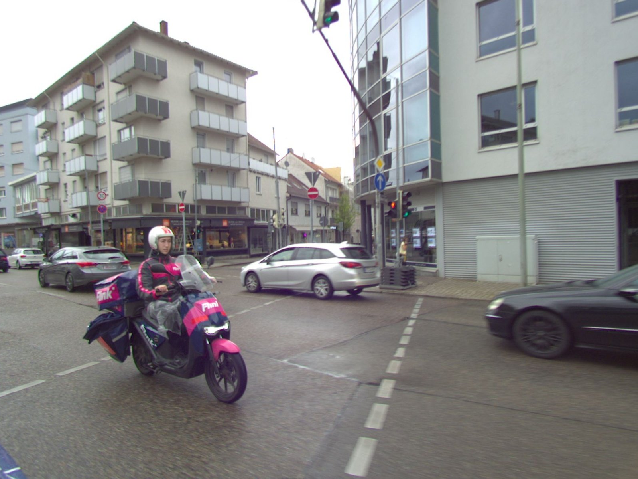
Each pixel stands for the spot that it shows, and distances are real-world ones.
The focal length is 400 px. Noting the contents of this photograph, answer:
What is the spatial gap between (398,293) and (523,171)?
5535 mm

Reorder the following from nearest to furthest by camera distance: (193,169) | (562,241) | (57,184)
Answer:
(562,241) < (193,169) < (57,184)

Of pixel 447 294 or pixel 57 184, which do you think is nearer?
pixel 447 294

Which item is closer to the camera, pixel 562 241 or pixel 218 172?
pixel 562 241

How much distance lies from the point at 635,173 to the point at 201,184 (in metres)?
27.3

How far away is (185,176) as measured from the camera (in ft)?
98.7

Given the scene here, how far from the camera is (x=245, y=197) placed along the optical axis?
110 feet

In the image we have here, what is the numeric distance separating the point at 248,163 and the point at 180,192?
6739 mm

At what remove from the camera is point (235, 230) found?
36.3 meters

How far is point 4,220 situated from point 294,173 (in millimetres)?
39967

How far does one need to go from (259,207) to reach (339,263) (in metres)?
27.7

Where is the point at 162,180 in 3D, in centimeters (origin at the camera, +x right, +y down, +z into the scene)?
(-1150, -419, 2849)

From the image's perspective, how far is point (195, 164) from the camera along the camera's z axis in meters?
30.2

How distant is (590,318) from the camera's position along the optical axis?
4.96 metres

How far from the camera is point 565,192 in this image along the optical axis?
1251 centimetres

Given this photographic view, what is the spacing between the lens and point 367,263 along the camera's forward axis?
9889 millimetres

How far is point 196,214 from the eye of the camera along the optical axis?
89.1 ft

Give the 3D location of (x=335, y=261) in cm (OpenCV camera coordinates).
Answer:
(42, 56, 1043)

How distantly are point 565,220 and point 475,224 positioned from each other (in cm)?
257

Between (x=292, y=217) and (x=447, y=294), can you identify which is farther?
(x=292, y=217)

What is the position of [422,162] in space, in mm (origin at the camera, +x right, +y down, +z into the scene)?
(3580, -2591, 14051)

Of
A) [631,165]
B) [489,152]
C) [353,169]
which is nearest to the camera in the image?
[631,165]

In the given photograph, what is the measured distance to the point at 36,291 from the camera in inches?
538
